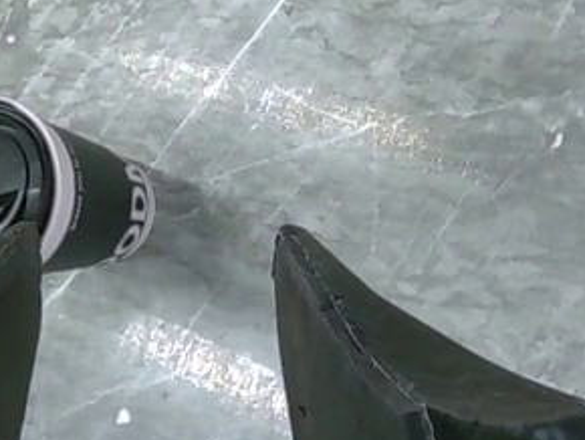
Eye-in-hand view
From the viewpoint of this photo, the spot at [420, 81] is 39 cm away.
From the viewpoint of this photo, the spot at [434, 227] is 39 cm away.
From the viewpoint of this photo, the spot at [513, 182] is 38 cm away.
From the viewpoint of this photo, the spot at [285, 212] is 41 cm away.
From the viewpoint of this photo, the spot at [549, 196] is 37 cm away.
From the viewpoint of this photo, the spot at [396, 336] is 10 cm away.
